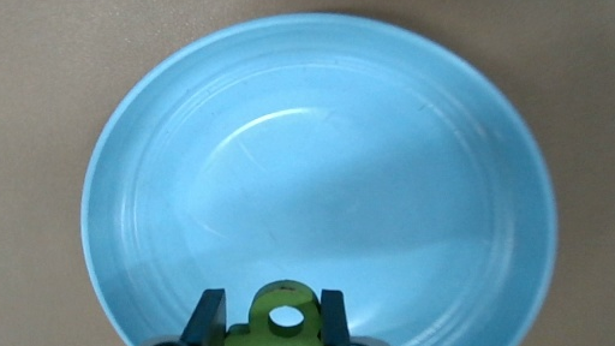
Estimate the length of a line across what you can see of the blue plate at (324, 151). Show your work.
True size ≈ 18.6 cm
Edge pixels: (88, 170), (553, 205)
Size in the image = √((553 − 88)² + (205 − 170)²) = 466 px
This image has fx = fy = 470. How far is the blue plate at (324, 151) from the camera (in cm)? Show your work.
Depth = focal length × true size / size in the image = 470 × 18.6 / 466 = 18.8 cm
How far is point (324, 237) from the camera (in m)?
0.218
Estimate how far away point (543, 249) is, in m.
0.189
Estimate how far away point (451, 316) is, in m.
0.222
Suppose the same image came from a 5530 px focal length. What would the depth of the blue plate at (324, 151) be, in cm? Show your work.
Depth = focal length × true size / size in the image = 5530 × 18.6 / 466 = 220.7 cm
